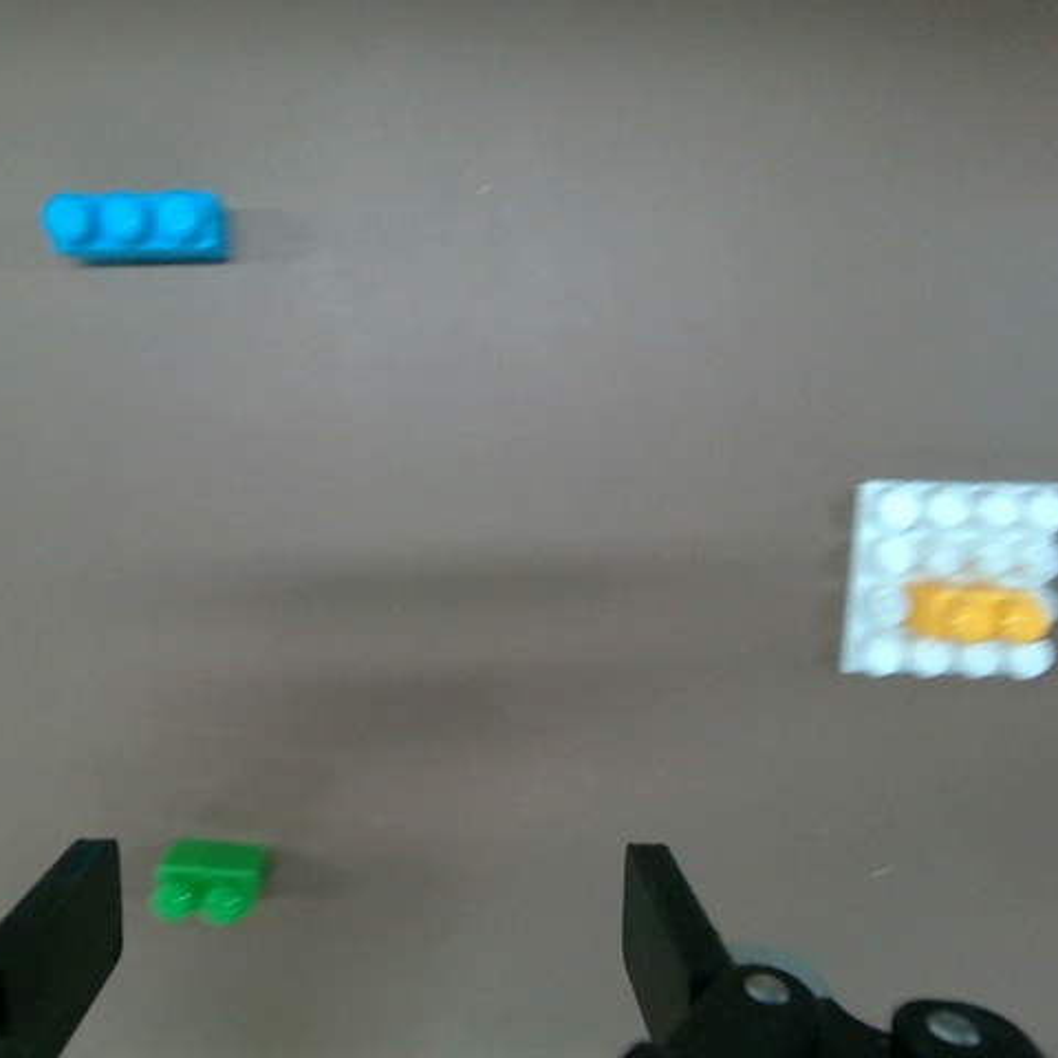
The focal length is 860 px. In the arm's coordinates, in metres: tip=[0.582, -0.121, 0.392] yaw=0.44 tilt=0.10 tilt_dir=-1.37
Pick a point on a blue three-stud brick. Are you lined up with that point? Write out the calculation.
Blue three-stud brick: pixel (117, 225)
Spot straight below the gripper: (427, 523)
Offset right in the image ~ -0.173 m
Offset up in the image ~ 0.184 m
Image right, in the arm's axes = (cos(yaw), sin(yaw)) = (cos(0.44), sin(0.44)) = (0.905, 0.426)
Image up, in the arm's axes = (-sin(yaw), cos(yaw)) = (-0.426, 0.905)
Move = offset right * image right + offset up * image up = -0.173 * (0.905, 0.426) + 0.184 * (-0.426, 0.905) = (-0.235, 0.093) m
Target = tip + move = (0.582, -0.121) + (-0.235, 0.093) = (0.347, -0.028) m
Distance to move = sqrt((-0.235)**2 + 0.093**2) = 0.253 m
Lined up (within 0.02 m)? 0.253 >= 0.02, so no
